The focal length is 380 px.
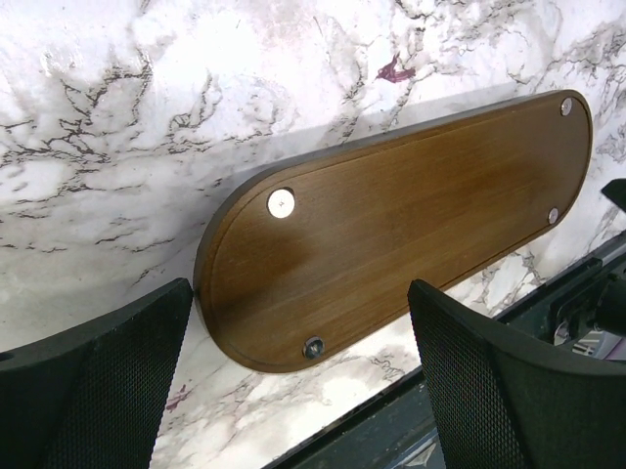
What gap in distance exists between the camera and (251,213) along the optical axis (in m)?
0.154

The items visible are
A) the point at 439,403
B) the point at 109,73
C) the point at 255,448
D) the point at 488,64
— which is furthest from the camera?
the point at 488,64

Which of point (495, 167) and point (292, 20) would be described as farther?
point (495, 167)

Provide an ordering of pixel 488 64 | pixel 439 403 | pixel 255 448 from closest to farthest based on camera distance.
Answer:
pixel 439 403 < pixel 255 448 < pixel 488 64

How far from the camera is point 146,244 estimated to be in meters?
0.161

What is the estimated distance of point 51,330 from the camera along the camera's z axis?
150 millimetres

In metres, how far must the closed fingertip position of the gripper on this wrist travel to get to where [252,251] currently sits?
0.026

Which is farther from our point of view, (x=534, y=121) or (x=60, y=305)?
(x=534, y=121)

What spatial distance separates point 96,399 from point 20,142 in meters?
0.096

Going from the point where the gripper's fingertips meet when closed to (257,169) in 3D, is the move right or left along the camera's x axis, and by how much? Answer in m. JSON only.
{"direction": "left", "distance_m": 0.021}

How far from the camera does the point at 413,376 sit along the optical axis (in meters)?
0.300

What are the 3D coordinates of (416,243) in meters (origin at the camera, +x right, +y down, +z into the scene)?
(0.055, 0.002, 0.212)

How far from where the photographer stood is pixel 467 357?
0.304 ft

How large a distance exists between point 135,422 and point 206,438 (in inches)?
4.50

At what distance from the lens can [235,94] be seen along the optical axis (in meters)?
0.164

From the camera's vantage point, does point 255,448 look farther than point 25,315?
Yes

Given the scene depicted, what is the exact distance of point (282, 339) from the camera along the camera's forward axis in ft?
0.590

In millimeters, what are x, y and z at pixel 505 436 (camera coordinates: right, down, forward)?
(37, 39, 74)

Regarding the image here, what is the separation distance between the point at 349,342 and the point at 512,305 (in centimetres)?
22.3

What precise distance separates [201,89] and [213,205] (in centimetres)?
4.9

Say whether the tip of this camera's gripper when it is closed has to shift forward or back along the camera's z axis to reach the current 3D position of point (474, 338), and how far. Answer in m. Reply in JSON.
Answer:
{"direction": "back", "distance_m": 0.061}

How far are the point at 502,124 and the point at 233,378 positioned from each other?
211 mm

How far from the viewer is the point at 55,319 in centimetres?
14.9

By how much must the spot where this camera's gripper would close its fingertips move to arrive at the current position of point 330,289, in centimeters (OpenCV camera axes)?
(1.3, 0.6, 3.8)

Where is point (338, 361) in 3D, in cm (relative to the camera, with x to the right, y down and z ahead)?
(1.4, 7.7, 24.2)

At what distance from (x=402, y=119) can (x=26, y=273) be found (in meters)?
0.193

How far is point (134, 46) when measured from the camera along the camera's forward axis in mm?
140
